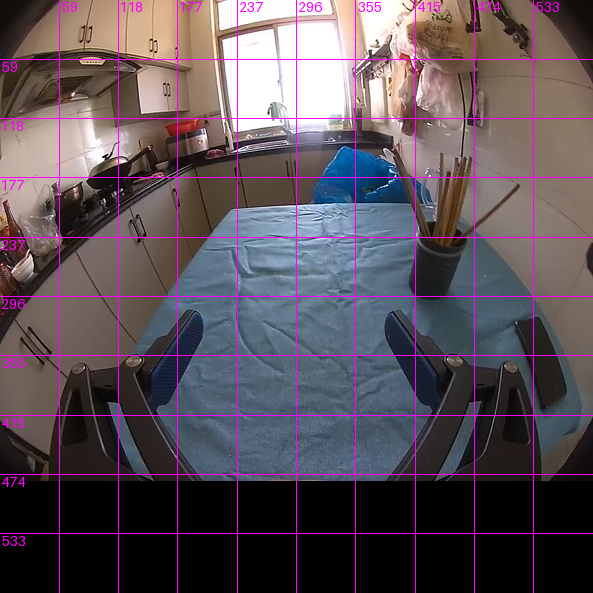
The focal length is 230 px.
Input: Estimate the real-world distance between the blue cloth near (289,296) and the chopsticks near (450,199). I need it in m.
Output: Around 0.302 meters
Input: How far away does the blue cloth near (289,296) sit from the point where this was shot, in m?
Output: Around 0.354 meters
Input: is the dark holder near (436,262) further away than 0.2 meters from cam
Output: Yes
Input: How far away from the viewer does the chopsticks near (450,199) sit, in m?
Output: Around 0.293 meters
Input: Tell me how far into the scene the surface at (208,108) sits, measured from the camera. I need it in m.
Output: Around 1.745 meters
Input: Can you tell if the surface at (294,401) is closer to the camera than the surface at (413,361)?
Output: No
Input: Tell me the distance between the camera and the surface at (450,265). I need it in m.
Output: Around 0.271 meters
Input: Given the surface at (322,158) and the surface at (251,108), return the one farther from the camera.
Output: The surface at (251,108)
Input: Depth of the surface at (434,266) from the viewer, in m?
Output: Around 0.281 meters
